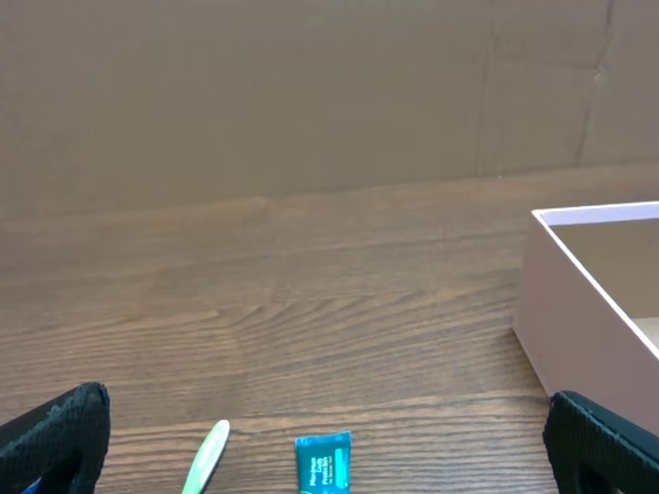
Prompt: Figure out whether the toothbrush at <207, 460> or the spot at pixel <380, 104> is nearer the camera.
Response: the toothbrush at <207, 460>

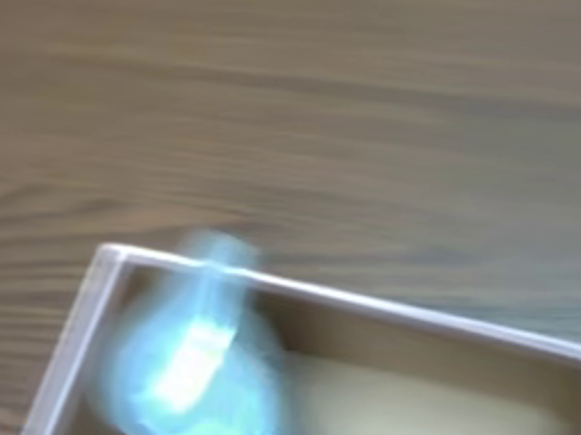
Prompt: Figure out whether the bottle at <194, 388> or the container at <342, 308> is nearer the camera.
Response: the bottle

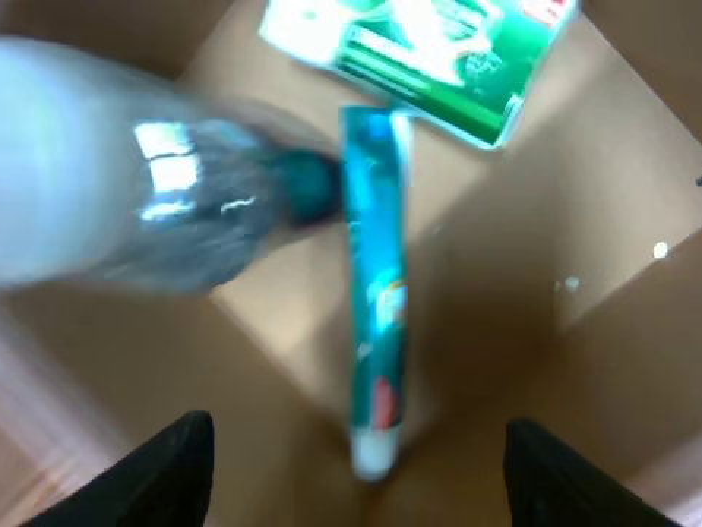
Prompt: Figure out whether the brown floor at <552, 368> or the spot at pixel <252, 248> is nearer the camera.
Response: the spot at pixel <252, 248>

